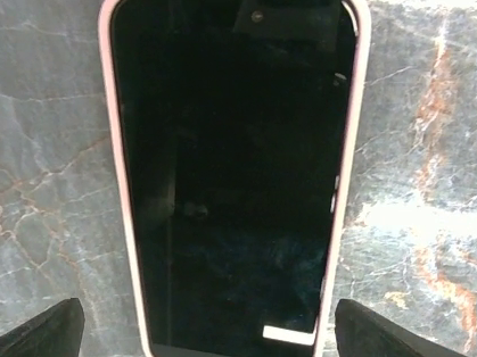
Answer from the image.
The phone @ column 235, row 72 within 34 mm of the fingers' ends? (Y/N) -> N
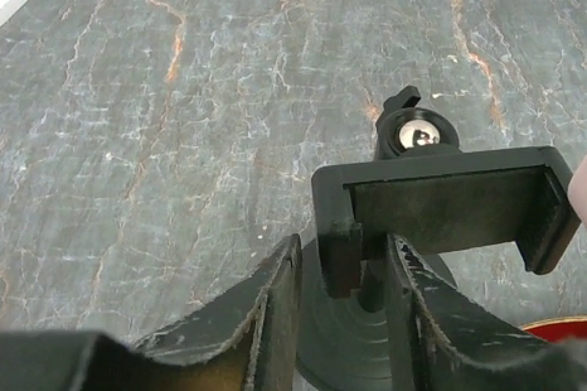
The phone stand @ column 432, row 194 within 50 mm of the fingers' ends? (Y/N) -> Y
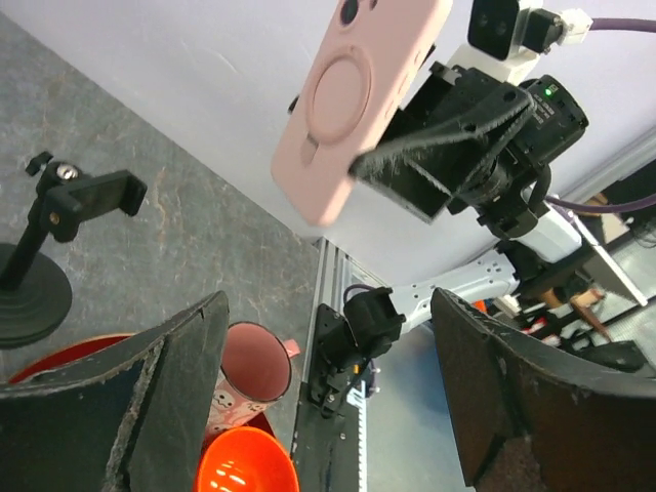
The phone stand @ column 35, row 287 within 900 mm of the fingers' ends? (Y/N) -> Y
